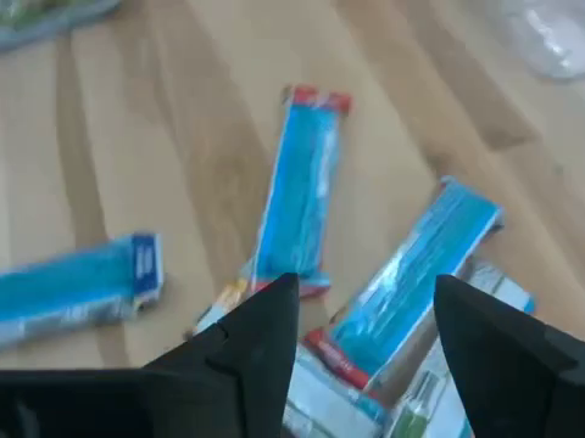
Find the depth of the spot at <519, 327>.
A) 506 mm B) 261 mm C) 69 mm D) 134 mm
C

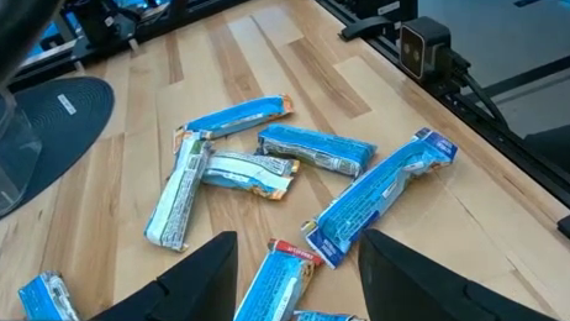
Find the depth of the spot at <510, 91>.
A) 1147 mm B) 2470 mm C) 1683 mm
C

